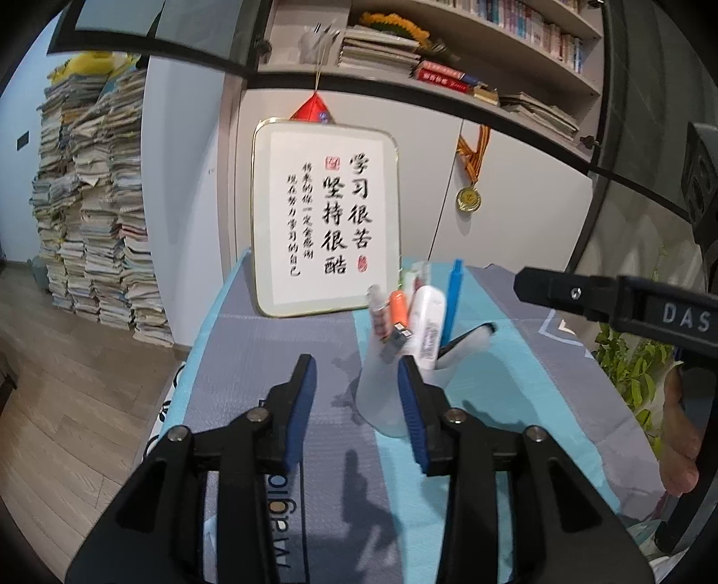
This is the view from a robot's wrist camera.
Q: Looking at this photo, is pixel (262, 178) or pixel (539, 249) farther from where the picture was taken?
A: Pixel (539, 249).
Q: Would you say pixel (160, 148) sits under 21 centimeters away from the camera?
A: No.
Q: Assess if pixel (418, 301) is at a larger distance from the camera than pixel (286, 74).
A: No.
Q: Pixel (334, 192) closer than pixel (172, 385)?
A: Yes.
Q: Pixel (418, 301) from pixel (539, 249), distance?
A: 76.1 centimeters.
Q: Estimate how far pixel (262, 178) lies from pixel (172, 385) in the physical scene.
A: 80.0 centimeters.
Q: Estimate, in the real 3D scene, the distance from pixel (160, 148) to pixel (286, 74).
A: 33.9 centimeters.
